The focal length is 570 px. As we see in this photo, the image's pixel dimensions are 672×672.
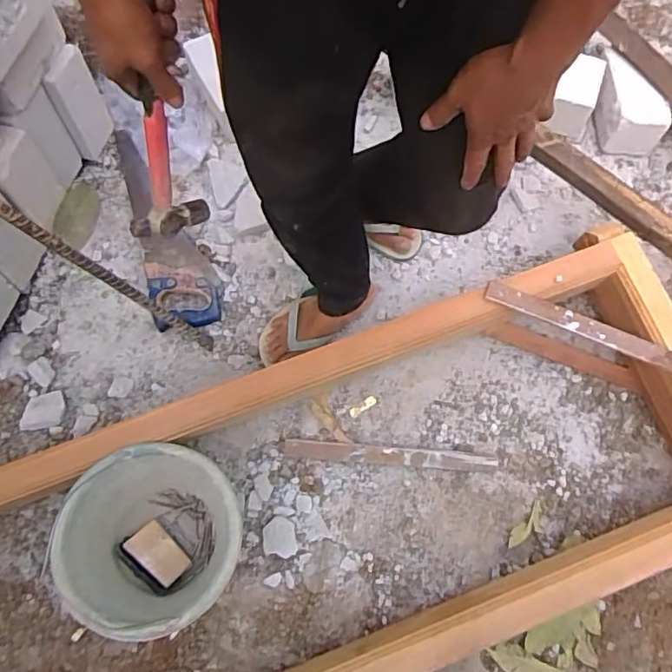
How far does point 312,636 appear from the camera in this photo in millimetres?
909

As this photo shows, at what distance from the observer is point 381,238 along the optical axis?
113.2 centimetres

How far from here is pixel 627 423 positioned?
1.022 metres

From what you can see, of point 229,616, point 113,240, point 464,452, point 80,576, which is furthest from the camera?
point 113,240

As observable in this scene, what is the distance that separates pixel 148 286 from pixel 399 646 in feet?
2.422

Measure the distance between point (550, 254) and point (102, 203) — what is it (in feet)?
2.920

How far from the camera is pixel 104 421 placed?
1.004 meters

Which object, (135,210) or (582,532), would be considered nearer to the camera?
(582,532)

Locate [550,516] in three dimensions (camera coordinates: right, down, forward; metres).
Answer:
(0.369, 0.309, 0.985)

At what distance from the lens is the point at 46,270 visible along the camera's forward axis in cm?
107.3

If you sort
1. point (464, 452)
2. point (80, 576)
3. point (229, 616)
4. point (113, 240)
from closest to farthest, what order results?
point (80, 576), point (229, 616), point (464, 452), point (113, 240)

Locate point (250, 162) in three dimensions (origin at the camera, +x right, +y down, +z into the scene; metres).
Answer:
(-0.100, -0.203, 0.672)

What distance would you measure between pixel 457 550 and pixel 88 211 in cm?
92.6

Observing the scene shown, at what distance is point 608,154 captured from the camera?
46.57 inches

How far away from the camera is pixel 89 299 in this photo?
108.6cm

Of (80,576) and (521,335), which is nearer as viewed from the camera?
(80,576)

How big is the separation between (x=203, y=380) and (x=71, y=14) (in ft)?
3.062

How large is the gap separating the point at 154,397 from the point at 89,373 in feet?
0.409

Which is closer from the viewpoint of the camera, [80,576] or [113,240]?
[80,576]

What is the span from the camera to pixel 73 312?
42.47 inches

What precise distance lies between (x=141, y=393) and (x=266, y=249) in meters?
0.367

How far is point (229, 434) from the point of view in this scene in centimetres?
100.9

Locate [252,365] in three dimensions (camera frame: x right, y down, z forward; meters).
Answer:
(-0.158, 0.055, 1.084)
